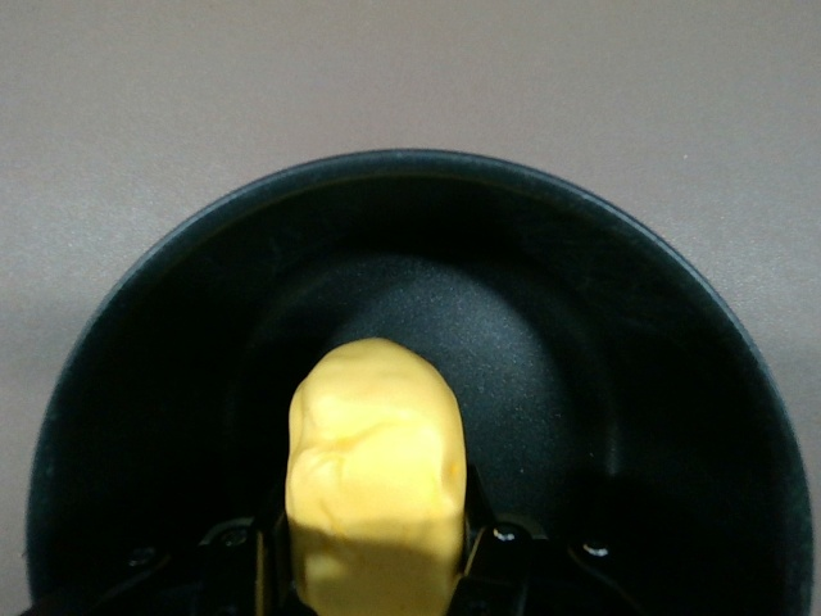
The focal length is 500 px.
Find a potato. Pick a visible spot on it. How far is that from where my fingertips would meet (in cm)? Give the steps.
Where the fingertips would meet: pixel (380, 490), depth ≈ 16.4 cm
Potato: pixel (375, 469), depth ≈ 12.5 cm
Forward = object depth - fingertip depth = 12.5 - 16.4 = -3.9 cm
Right of the fingertips ≈ 0.1 cm
Down from the fingertips ≈ -2.0 cm
Distance = √(forward² + right² + down²) = √((-3.9)² + 0.1² + (-2.0)²) = 4.4 cm
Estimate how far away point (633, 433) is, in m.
0.171
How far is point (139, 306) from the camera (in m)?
0.113
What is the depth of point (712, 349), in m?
0.109
